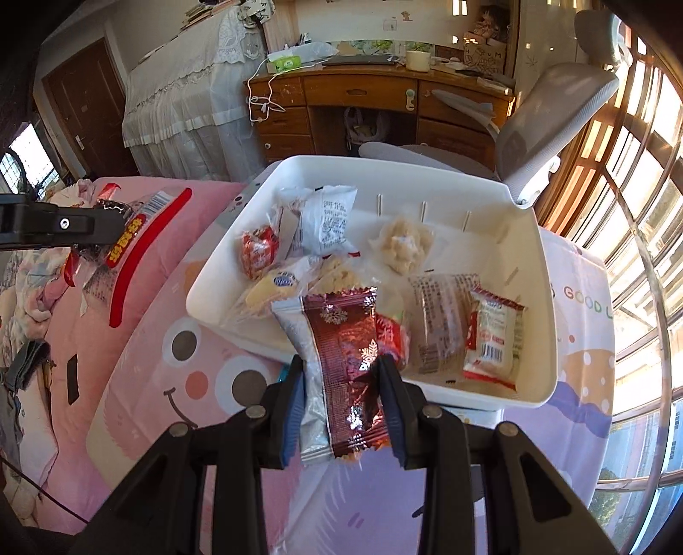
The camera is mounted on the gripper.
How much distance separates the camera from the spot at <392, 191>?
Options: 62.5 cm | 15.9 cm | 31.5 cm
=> 31.5 cm
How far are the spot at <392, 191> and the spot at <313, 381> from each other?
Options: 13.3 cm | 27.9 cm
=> 27.9 cm
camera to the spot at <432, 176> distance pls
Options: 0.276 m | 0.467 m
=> 0.276 m
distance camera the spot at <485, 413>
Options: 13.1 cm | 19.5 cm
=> 19.5 cm
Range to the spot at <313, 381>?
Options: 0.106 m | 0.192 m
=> 0.106 m
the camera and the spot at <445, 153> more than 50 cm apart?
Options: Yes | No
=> Yes
